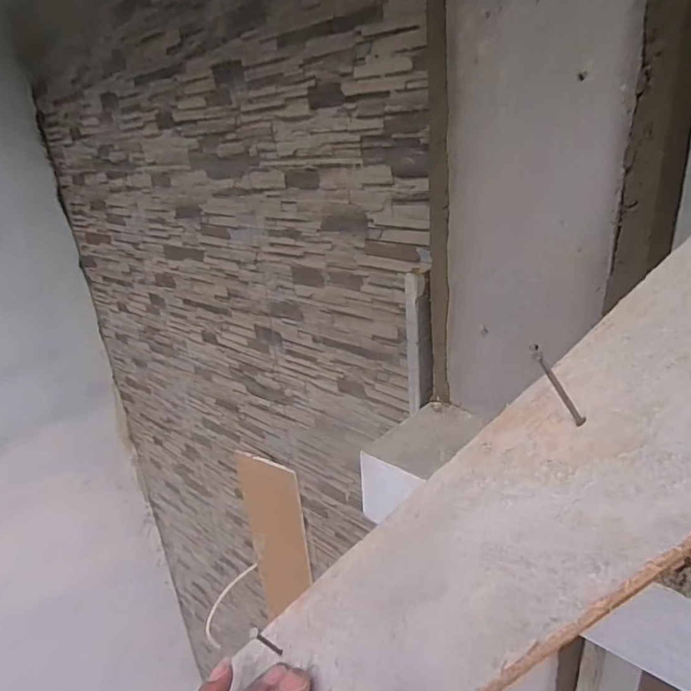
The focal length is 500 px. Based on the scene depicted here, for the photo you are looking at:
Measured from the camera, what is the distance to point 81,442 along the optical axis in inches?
57.76

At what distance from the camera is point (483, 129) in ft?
1.391

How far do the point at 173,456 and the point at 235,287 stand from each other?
0.684 meters

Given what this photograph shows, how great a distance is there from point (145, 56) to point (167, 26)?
0.103 m

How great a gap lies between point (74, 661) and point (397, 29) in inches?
73.80

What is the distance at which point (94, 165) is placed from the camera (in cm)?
113.5

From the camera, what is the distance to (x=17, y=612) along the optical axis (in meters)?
1.416

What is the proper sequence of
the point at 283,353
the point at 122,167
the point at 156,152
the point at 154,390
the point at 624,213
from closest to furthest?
1. the point at 624,213
2. the point at 283,353
3. the point at 156,152
4. the point at 122,167
5. the point at 154,390

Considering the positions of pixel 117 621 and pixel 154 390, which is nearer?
pixel 154 390

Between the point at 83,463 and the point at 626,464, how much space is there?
1.583 meters

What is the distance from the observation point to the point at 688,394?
7.00 inches

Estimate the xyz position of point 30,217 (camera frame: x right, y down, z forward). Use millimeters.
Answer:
(-846, -343, 1412)

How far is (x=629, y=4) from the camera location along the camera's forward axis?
32.6cm

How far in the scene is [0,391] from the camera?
1.415 m

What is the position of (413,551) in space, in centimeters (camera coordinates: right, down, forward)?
(3.5, 10.5, 24.9)

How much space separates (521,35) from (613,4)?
67 mm

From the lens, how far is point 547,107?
1.255ft

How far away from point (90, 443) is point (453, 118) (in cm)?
141.8

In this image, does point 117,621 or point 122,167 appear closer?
point 122,167

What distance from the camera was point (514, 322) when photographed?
18.18 inches

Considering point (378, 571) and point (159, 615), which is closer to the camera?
point (378, 571)

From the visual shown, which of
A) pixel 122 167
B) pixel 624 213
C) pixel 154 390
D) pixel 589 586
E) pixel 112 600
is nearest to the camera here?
pixel 589 586

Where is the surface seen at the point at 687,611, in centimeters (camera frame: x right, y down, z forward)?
(22.3, 17.4, 30.5)
